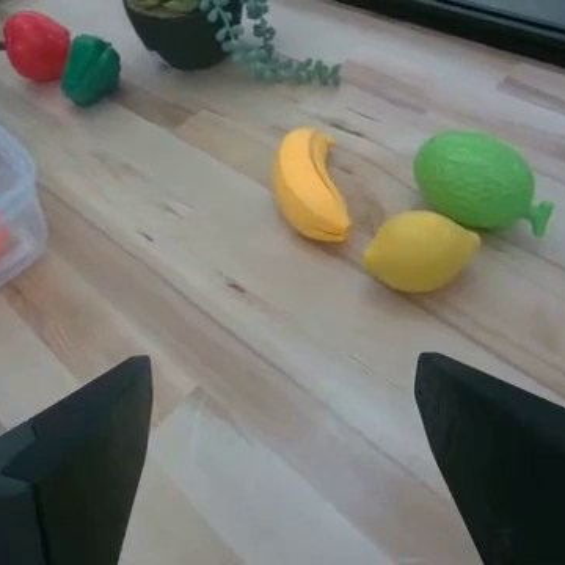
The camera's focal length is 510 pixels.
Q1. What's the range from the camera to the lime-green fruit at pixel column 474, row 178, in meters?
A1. Roughly 0.278 m

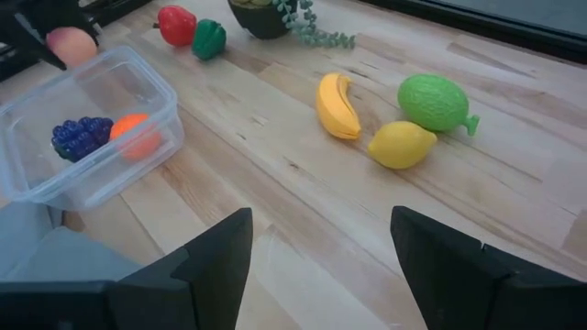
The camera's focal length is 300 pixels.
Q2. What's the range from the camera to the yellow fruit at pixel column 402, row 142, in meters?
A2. Roughly 0.261 m

